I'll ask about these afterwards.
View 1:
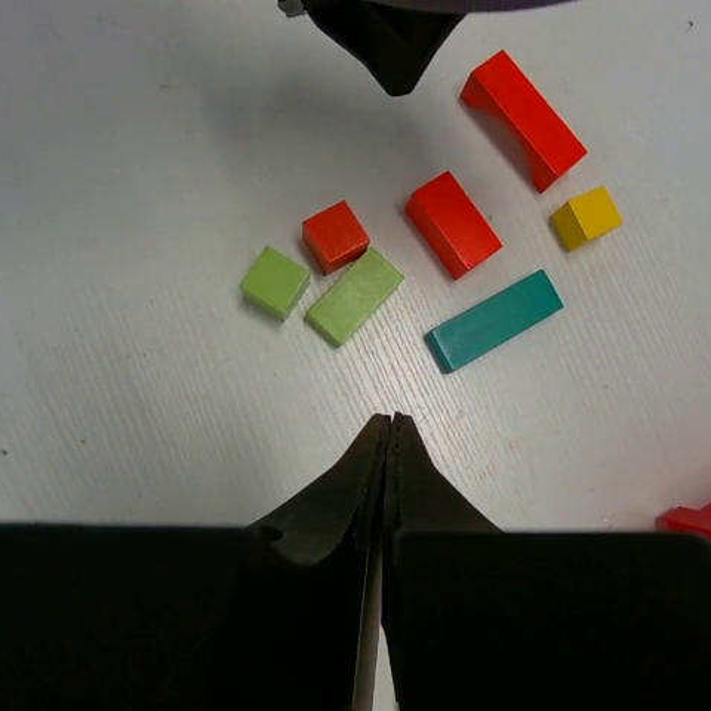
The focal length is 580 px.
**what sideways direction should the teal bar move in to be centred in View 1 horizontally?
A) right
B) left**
B

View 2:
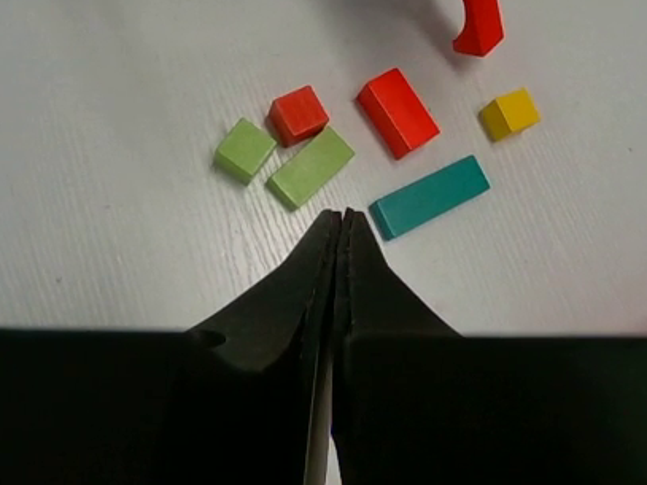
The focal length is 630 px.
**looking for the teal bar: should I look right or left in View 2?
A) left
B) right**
B

